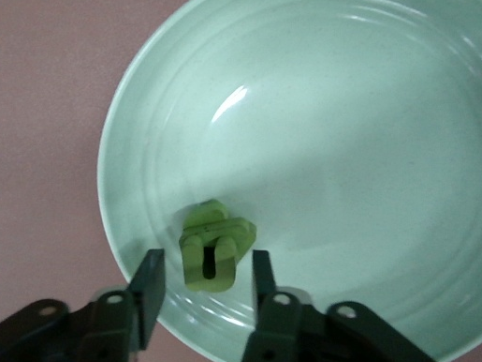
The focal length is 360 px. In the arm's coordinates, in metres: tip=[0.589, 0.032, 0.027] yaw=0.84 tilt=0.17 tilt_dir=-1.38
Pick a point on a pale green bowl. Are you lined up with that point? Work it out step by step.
Pale green bowl: at (395, 104)
Spot straight below the gripper: (206, 283)
Offset right in the picture ≈ 0.084 m
Offset up in the picture ≈ 0.078 m
Picture right, in the arm's axes = (cos(yaw), sin(yaw)) = (cos(0.84), sin(0.84)) = (0.667, 0.745)
Picture up, in the arm's axes = (-sin(yaw), cos(yaw)) = (-0.745, 0.667)
Move = offset right × picture right + offset up × picture up = 0.084 × (0.667, 0.745) + 0.078 × (-0.745, 0.667) = (-0.002, 0.115) m
Goal = tip + move = (0.589, 0.032) + (-0.002, 0.115) = (0.587, 0.147) m
Distance to move = √((-0.002)² + 0.115²) = 0.115 m
Lined up (within 0.02 m)? 0.115 ≥ 0.02, so no
